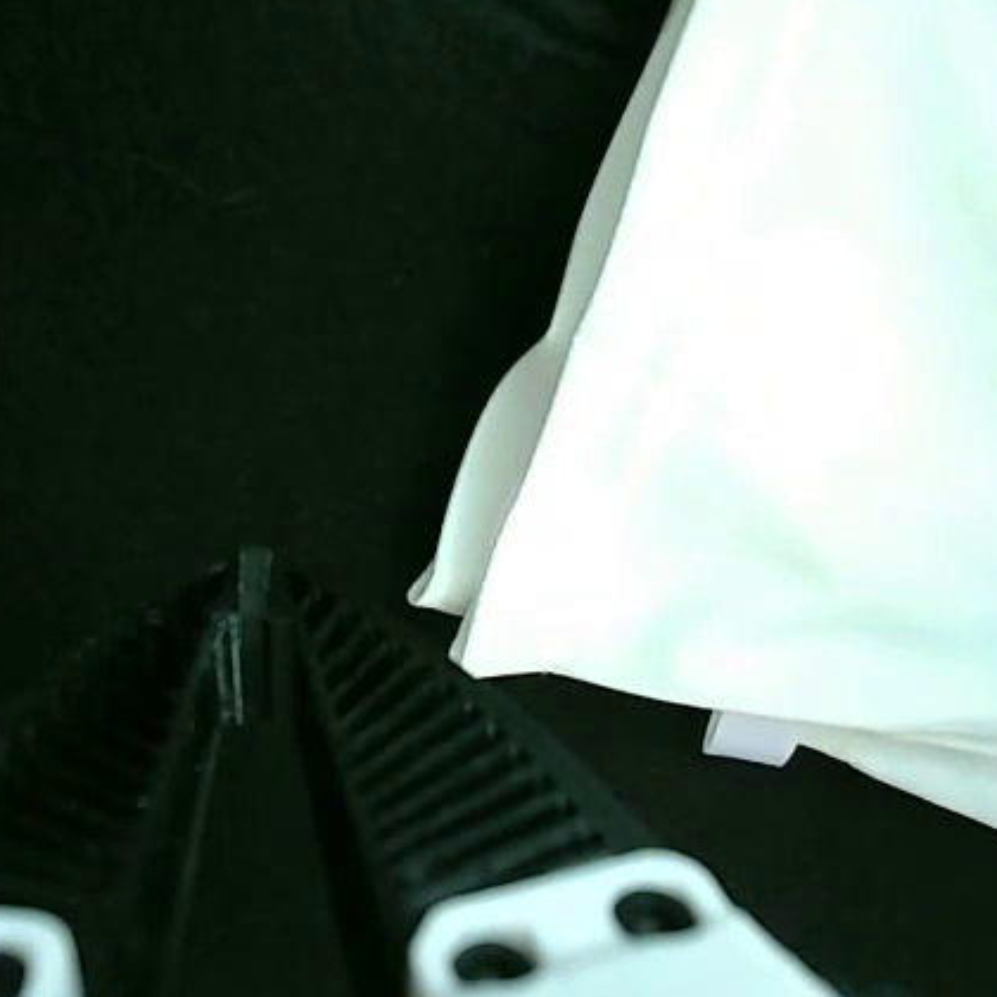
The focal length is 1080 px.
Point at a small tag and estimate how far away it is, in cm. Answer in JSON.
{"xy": [753, 741], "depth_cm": 18.5}
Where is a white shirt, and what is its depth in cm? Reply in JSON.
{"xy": [813, 354], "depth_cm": 16.8}
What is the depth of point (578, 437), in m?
0.167
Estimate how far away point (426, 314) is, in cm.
16.8
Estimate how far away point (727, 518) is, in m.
0.174
